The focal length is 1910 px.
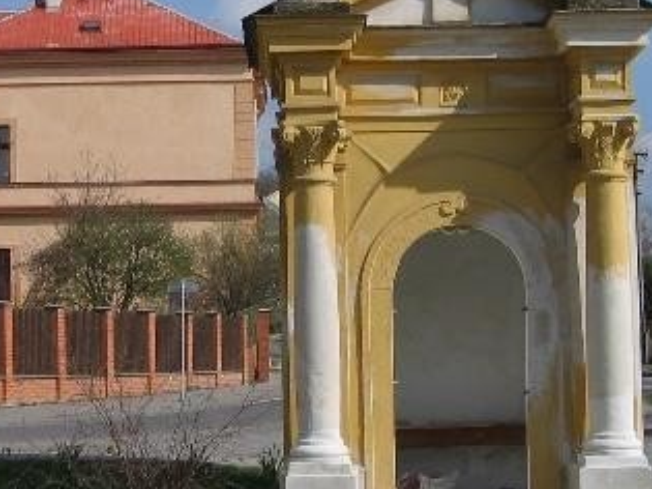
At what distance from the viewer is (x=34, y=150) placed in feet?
195

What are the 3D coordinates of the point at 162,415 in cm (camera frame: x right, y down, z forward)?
(-283, 295, 3309)

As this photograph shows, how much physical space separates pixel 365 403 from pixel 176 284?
33.8m

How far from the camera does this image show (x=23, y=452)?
20.7 m

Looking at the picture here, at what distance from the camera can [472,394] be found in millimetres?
17506

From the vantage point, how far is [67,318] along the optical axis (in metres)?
42.6

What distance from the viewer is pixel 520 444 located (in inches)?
684

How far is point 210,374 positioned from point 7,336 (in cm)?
777

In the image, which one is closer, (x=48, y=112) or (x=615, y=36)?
(x=615, y=36)

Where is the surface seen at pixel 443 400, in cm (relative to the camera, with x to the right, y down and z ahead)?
(106, 141, 1749)

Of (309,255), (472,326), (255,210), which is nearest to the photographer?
(309,255)

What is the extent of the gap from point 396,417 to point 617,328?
9.03ft

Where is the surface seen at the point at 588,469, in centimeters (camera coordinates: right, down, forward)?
(198, 169, 1471)

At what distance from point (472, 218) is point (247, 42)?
229 cm

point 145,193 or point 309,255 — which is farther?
point 145,193

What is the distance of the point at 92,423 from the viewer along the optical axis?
24264 mm

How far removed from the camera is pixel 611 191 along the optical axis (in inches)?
587

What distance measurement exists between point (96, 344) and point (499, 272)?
2647 cm

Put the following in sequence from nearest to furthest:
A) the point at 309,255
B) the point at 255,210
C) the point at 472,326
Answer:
the point at 309,255
the point at 472,326
the point at 255,210

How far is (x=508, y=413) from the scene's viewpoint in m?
17.5

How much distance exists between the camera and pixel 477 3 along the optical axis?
15439 millimetres

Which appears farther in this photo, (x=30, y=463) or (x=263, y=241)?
(x=263, y=241)

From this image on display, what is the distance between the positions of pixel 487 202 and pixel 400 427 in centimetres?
286
